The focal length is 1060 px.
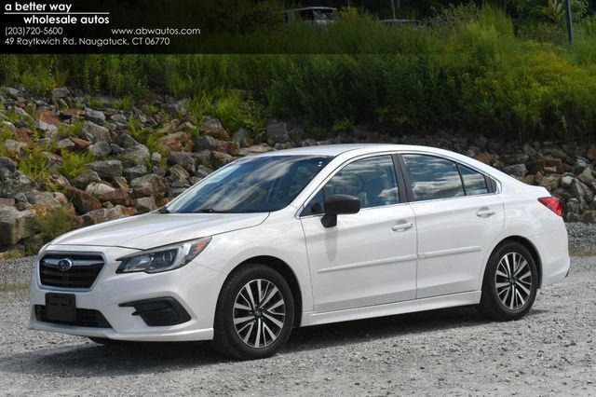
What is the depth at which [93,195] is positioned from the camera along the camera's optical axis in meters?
19.1

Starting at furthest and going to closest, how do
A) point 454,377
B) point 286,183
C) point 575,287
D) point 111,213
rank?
point 111,213 > point 575,287 > point 286,183 > point 454,377

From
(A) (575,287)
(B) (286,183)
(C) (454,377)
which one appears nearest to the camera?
(C) (454,377)

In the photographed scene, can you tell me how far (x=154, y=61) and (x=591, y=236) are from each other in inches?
404

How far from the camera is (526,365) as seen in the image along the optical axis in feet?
24.8

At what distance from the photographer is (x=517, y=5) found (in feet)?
110

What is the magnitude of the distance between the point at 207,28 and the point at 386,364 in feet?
63.9

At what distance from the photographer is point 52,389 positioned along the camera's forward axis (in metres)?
7.29

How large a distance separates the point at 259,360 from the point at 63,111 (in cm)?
1472

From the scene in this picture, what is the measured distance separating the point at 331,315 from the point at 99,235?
1962mm

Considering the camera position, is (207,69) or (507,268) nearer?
(507,268)

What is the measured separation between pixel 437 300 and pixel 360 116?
14.3m

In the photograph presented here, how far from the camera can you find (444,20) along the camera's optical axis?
89.0ft

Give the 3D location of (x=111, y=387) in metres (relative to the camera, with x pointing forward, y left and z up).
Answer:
(7.25, 1.27, -1.29)

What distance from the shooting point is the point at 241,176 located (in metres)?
9.25

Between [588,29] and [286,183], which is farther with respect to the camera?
[588,29]

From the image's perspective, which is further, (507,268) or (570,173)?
(570,173)

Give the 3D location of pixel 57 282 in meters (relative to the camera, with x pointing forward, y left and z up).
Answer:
(8.17, 1.85, -0.65)

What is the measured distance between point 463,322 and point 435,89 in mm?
13219

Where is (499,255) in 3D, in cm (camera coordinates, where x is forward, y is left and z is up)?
(969, -184, -52)

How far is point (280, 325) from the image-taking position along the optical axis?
323 inches

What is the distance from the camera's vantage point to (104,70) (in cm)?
2300

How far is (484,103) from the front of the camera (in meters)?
22.0
